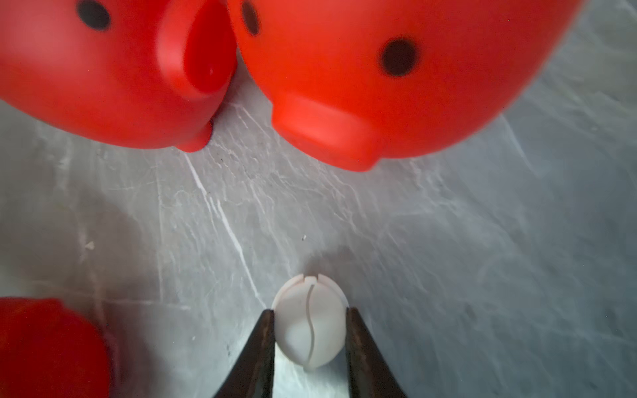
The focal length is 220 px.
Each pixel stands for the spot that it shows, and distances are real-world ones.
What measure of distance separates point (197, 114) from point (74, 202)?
0.460 feet

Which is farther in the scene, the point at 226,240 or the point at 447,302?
the point at 226,240

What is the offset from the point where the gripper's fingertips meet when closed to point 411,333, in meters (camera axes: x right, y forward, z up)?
(0.046, 0.010, -0.010)

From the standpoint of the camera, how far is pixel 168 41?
0.256 ft

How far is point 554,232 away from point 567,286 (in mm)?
21

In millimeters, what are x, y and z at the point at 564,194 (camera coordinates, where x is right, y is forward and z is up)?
(114, 100, 0)

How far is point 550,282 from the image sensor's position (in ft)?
0.32

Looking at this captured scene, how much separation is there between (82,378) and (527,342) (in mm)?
216

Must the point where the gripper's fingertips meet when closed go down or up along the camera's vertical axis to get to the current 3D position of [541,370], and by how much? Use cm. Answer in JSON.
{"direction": "down", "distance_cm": 1.7}

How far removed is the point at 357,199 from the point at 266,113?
76 mm

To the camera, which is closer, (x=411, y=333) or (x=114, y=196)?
(x=411, y=333)

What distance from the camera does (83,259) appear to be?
15.5cm

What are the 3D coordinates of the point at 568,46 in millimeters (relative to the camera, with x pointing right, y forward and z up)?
(126, 109, 67)

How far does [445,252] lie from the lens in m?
0.11

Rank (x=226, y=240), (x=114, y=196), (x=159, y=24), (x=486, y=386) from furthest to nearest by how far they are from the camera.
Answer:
(x=114, y=196) → (x=226, y=240) → (x=486, y=386) → (x=159, y=24)

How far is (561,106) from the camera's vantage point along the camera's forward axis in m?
0.11

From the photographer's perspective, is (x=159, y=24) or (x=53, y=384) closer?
(x=159, y=24)

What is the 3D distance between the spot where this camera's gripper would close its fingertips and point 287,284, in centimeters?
1.8

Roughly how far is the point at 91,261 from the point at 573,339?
0.27 metres

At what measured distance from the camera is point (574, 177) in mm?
101

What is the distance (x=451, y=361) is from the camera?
0.328 feet

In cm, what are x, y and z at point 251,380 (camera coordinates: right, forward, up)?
(-1.6, 6.1, -4.7)

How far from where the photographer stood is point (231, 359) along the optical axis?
0.400 ft

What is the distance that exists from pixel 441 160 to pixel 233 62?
4.37 inches

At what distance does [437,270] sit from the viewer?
0.350 feet

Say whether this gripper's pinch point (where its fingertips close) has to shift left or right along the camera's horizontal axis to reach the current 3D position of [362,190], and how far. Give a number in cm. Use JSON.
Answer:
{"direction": "right", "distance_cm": 2.6}

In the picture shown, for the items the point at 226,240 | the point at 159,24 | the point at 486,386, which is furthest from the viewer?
the point at 226,240
